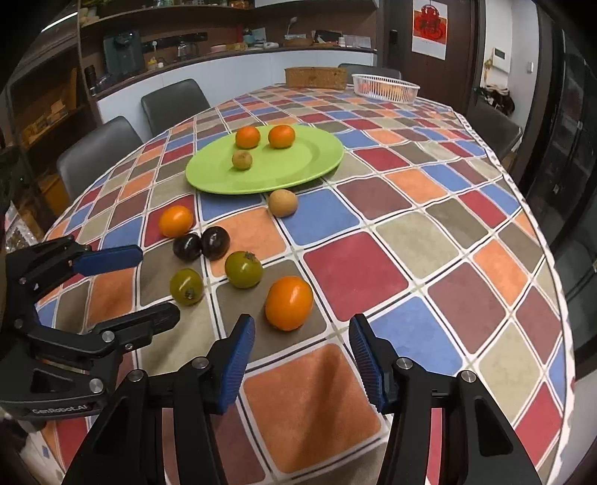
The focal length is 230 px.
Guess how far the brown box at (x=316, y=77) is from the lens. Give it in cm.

70.9 cm

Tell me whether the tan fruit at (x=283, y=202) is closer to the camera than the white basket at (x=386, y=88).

yes

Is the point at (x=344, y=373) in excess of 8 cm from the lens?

yes

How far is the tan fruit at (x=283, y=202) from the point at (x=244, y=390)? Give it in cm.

15.5 cm

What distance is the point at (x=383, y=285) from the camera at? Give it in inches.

6.5 in

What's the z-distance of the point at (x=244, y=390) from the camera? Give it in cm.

12.0 cm

